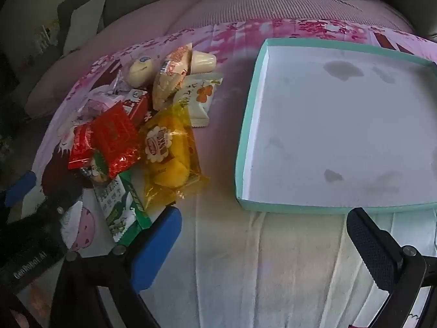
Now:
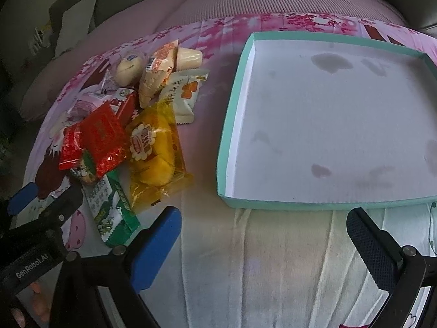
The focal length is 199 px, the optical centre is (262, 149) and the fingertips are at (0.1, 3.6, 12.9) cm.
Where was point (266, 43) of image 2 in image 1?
[279, 49]
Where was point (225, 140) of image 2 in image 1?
[243, 144]
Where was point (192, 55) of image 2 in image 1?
[206, 59]
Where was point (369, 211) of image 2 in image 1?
[378, 215]
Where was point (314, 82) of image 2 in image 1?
[326, 88]
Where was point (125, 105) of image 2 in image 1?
[138, 106]
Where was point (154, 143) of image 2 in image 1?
[170, 146]
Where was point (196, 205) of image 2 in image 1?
[211, 207]
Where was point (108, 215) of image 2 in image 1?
[121, 216]
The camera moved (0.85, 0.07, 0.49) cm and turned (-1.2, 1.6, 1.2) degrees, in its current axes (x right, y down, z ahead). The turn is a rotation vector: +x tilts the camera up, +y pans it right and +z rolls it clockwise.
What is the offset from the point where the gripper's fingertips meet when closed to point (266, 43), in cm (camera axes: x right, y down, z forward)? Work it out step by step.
In image 1: (279, 49)
Lens distortion: too large to triangulate
Estimated depth ≈ 25.9 cm
Right of the camera ≈ 0.5 cm
Down from the camera ≈ -15.4 cm
Offset = (right, down, depth) − fingertips = (0.5, -15.4, 25.9) − (0.1, 3.6, 12.9) = (0.4, -19.0, 13.0) cm
Between the fingers? no
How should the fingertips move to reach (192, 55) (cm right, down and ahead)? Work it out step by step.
In image 1: (206, 59)
Lens distortion: too large to triangulate
Estimated depth ≈ 25.6 cm
Right of the camera ≈ -10.2 cm
Down from the camera ≈ -13.8 cm
Offset = (right, down, depth) − fingertips = (-10.2, -13.8, 25.6) − (0.1, 3.6, 12.9) = (-10.3, -17.4, 12.7) cm
Between the fingers? no
